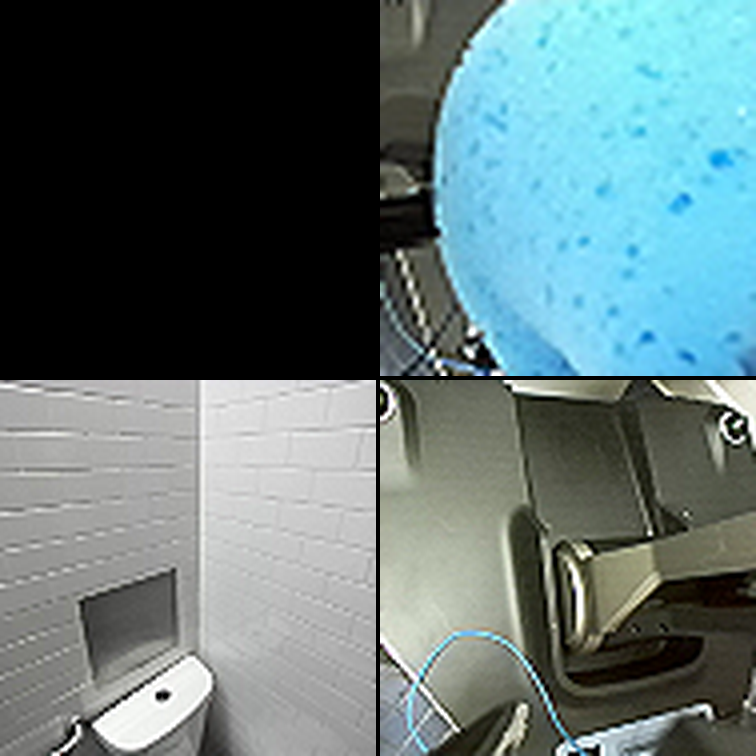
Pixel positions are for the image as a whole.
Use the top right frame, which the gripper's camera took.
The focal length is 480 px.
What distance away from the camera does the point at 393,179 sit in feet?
1.914

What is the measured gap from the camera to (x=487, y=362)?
1.612 feet

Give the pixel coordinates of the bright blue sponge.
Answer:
(664, 185)

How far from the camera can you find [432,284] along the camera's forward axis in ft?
1.786

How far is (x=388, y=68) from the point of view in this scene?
61.6 cm
